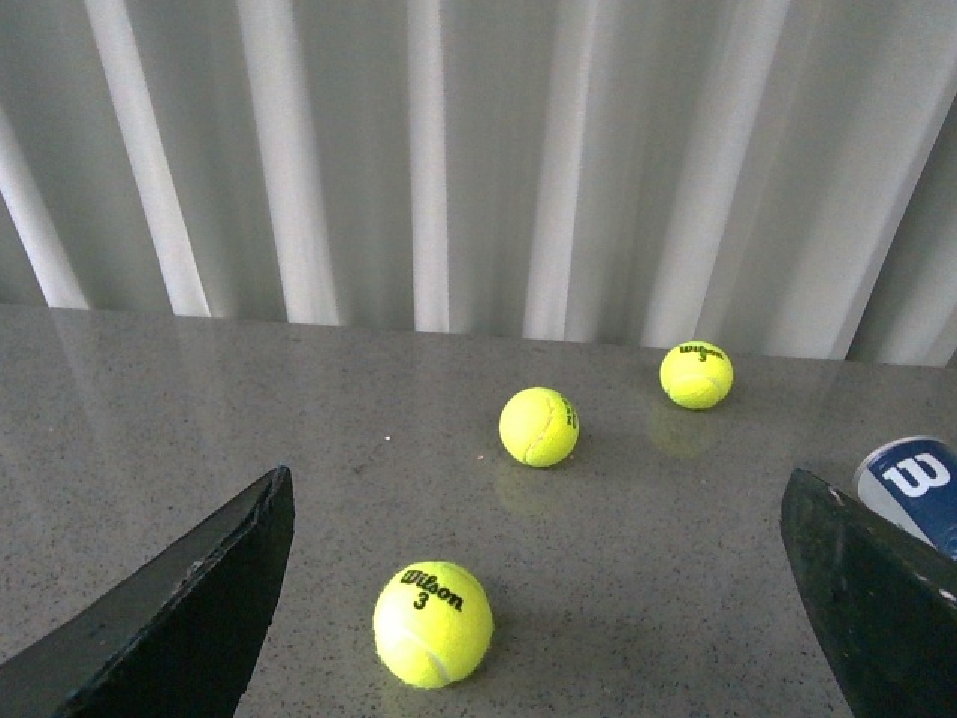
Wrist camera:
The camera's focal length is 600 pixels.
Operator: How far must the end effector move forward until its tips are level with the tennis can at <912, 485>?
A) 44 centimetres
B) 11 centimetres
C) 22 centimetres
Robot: C
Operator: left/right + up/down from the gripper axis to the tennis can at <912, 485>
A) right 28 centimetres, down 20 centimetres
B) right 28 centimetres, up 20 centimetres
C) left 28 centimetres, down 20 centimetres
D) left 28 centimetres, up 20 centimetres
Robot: A
